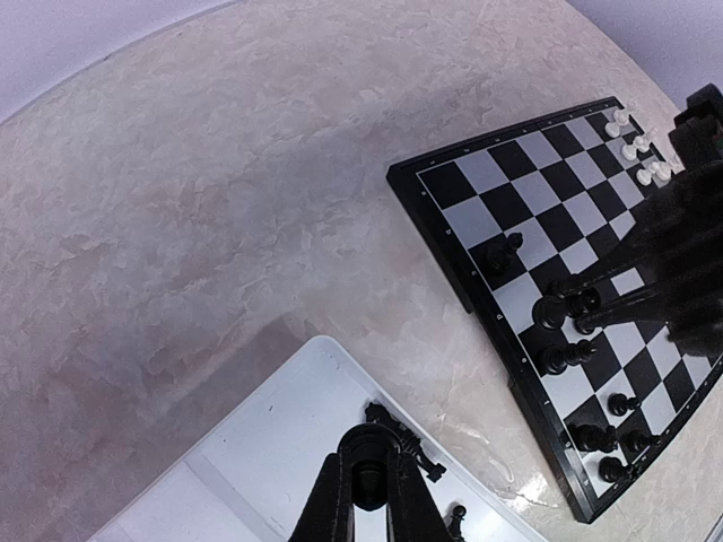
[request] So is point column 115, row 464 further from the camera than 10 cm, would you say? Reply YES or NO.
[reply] YES
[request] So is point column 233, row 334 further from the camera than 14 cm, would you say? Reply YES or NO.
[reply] YES
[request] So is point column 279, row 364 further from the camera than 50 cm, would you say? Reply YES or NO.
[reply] NO
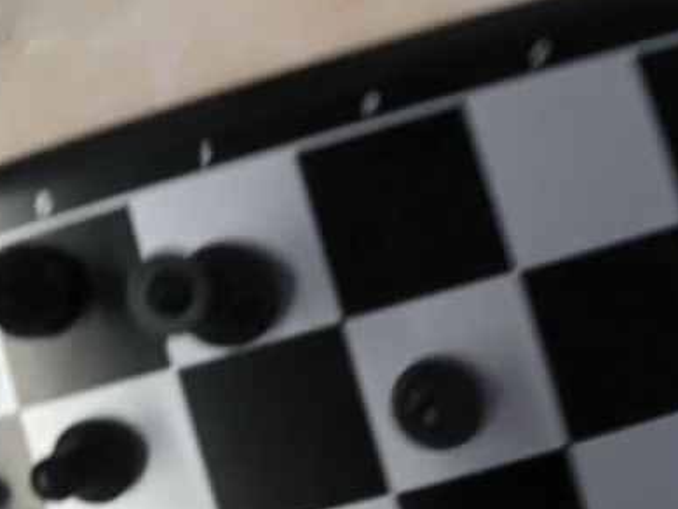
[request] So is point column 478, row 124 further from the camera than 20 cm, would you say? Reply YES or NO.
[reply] NO
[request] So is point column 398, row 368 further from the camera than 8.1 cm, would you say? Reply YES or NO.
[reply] YES
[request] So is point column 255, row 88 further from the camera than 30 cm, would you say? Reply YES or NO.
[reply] NO
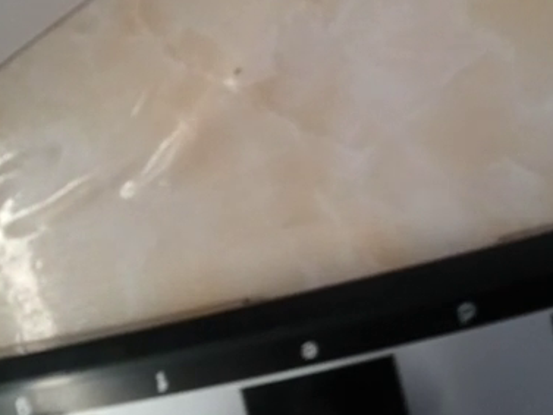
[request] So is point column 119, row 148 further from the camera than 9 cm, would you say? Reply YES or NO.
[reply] YES
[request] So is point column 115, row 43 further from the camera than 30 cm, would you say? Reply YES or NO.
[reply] NO
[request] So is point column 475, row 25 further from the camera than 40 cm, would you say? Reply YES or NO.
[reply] NO
